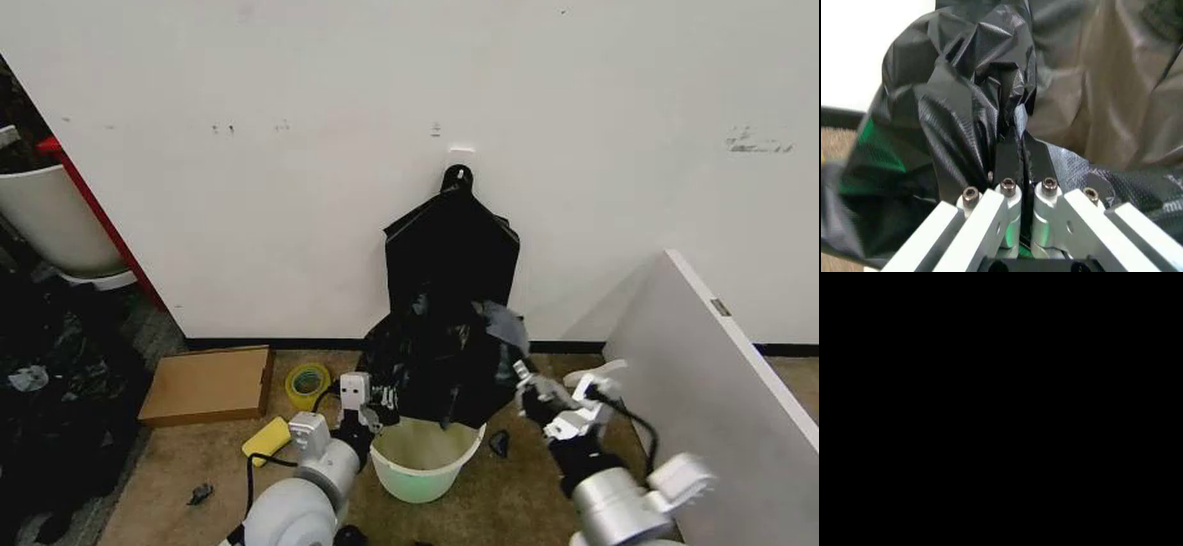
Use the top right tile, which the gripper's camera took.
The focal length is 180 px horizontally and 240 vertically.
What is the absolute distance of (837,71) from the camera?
342mm

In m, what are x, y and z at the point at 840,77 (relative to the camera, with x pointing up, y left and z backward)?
(0.088, 0.311, -0.349)

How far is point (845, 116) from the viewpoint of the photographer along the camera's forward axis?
1.271 ft

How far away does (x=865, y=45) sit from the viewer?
0.330m

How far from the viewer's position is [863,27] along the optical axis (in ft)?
1.034

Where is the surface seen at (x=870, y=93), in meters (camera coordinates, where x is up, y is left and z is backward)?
(0.070, 0.274, -0.378)

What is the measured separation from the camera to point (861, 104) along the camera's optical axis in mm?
385

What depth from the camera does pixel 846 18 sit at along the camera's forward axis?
0.995ft

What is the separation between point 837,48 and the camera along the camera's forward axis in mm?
322

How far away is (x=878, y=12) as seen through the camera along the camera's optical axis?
12.22 inches

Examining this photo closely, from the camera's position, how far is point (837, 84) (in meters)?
0.355
